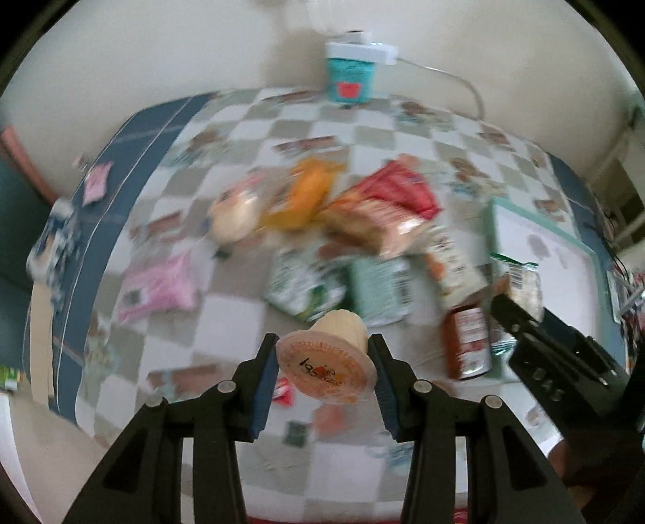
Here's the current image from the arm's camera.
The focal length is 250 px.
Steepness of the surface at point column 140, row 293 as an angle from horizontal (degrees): 13 deg
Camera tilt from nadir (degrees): 25 deg
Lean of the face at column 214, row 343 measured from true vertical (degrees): 90 deg
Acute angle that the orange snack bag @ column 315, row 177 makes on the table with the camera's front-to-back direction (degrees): 28 deg
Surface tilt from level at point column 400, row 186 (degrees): 15 deg
